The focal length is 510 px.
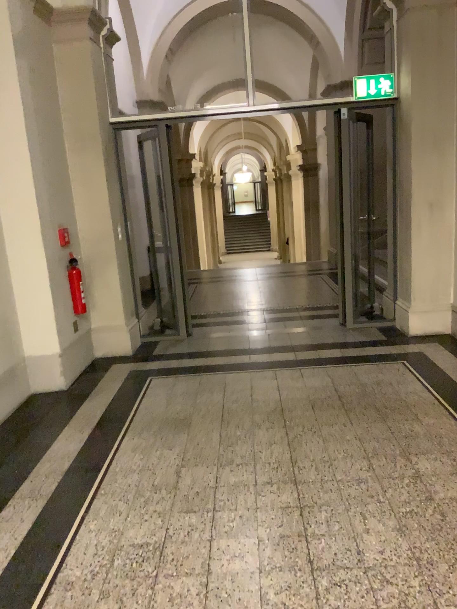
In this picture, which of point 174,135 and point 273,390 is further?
point 174,135

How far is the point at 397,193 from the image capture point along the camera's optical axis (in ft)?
15.3

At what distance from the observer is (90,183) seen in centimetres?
453

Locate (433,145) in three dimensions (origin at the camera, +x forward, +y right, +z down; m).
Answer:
(4.33, 1.75, -1.30)

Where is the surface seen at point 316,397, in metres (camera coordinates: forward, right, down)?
(3.52, 0.62, 0.69)

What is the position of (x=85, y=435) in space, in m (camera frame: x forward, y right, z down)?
(3.21, -0.90, 0.87)

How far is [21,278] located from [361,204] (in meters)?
3.15

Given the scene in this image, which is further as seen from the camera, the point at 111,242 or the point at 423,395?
the point at 111,242

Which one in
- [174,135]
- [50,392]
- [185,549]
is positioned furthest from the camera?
[174,135]

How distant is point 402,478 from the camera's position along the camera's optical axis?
8.10 ft

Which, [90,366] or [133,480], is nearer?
[133,480]

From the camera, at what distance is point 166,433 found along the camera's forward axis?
10.3ft

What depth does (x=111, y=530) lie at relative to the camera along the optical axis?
88.7 inches

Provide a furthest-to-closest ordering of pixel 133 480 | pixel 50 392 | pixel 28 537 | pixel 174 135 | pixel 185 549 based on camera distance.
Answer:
pixel 174 135 > pixel 50 392 > pixel 133 480 > pixel 28 537 > pixel 185 549

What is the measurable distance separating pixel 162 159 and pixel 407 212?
2341mm

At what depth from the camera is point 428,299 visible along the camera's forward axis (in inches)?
181

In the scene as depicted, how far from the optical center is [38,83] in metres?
3.98

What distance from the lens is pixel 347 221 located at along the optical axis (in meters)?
4.91

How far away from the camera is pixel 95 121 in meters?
4.44

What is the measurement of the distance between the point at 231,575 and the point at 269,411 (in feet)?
4.80

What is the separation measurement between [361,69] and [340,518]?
410 centimetres

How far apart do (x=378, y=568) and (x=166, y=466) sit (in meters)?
1.24

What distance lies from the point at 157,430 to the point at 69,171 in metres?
2.47
